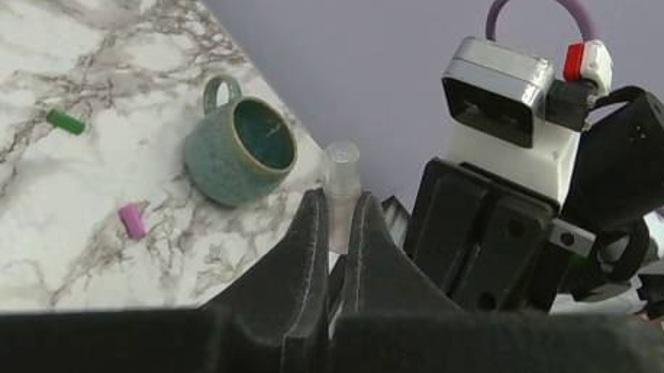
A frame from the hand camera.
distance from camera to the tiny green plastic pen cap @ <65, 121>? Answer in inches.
around 20.2in
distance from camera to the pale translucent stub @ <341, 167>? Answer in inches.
around 5.7in
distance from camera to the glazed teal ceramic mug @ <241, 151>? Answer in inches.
around 21.9in
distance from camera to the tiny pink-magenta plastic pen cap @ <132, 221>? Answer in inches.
around 20.2in
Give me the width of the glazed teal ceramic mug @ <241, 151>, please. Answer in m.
around 0.105m
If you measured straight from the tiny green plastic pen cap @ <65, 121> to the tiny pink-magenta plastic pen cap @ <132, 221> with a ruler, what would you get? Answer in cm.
around 10.9cm
